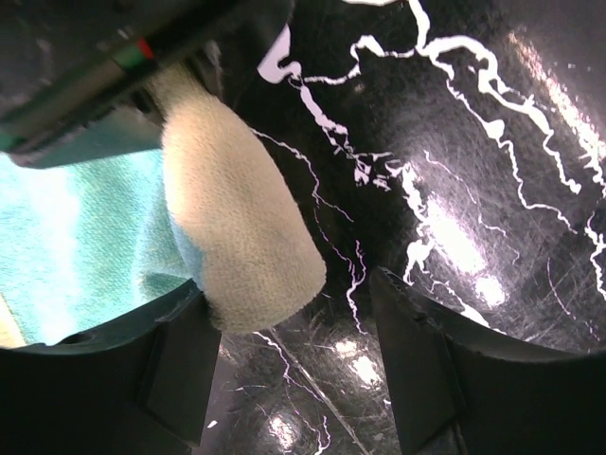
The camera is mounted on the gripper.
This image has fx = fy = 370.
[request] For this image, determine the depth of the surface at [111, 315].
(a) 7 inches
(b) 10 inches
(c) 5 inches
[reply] a
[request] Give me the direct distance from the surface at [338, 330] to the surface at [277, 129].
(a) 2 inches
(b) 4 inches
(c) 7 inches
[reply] b
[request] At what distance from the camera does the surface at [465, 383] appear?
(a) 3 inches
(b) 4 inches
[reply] a
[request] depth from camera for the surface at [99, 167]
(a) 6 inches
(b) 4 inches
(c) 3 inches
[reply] a
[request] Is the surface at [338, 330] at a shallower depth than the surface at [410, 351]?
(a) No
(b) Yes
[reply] a
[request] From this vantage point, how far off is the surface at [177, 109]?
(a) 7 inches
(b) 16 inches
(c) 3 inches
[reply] c
